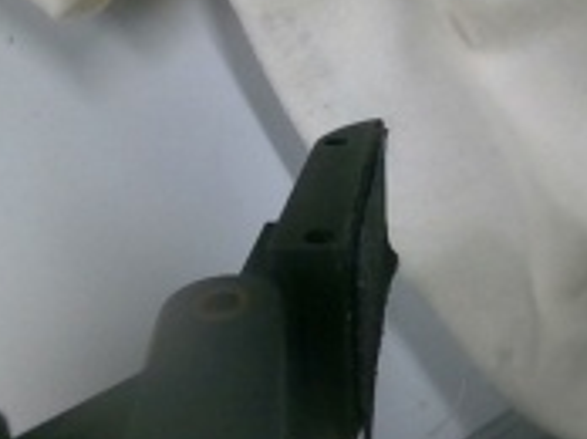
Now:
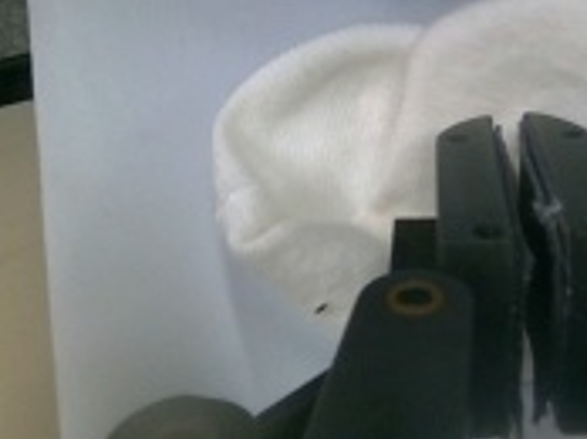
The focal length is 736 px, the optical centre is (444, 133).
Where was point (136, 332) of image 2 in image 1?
out of view
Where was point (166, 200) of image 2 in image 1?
out of view
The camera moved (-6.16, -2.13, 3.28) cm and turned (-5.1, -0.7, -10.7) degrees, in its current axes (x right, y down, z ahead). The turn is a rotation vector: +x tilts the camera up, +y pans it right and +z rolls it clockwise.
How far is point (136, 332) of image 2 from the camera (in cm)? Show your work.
In image 1: out of view, so can't triangulate
Estimated depth ≈ 11.5 cm
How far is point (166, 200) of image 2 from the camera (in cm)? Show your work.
In image 1: out of view, so can't triangulate
Estimated depth ≈ 12.4 cm
